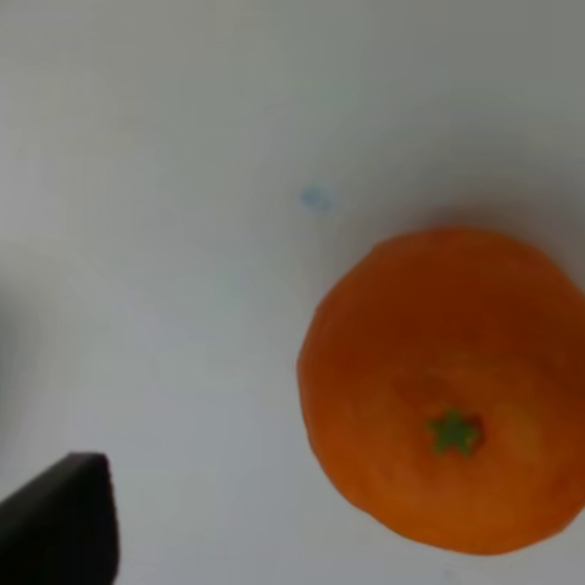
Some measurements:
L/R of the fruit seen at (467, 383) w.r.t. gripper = right
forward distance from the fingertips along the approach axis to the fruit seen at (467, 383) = 2.4 centimetres
